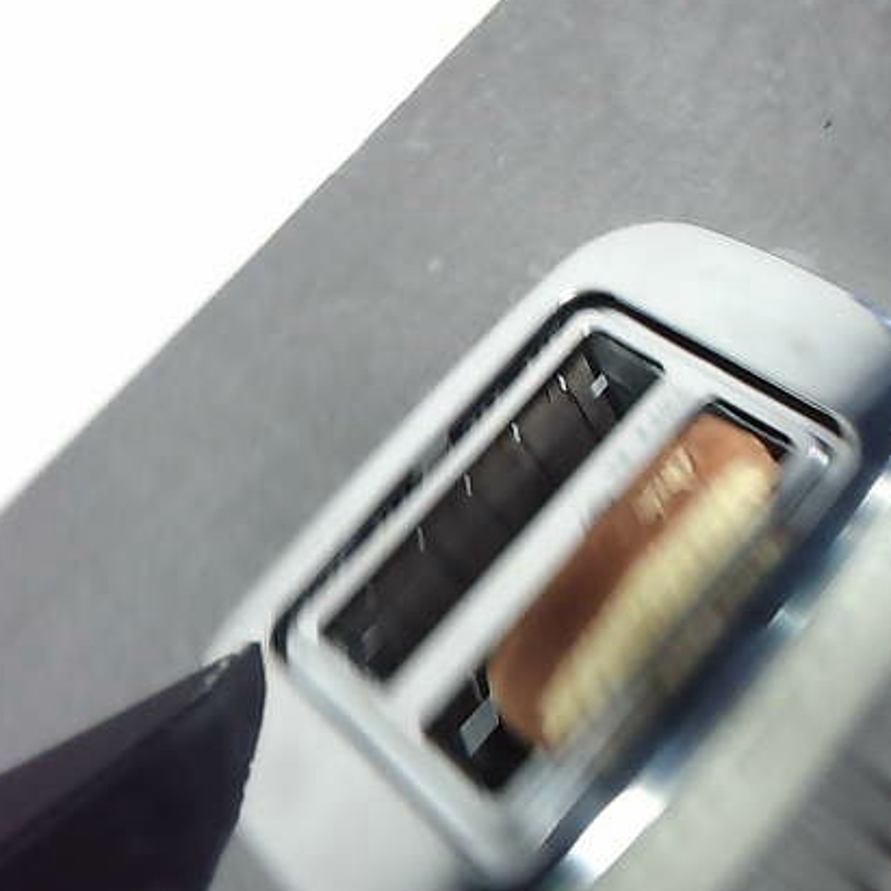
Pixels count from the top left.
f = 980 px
Determine the axial distance between the fingertips and the toaster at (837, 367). [cm] Just the number. -> 18.3
Does the ray from the fingers go within 3 centimeters of the toaster? -> Nope
